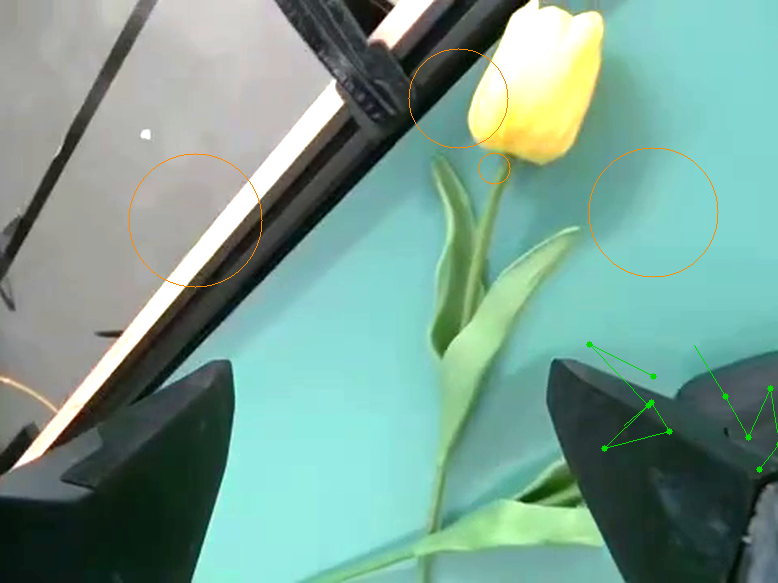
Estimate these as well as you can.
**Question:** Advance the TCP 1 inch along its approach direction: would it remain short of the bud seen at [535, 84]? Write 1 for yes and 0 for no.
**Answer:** 1

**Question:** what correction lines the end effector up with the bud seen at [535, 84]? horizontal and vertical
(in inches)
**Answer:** 1.7 inches right, 2.3 inches up

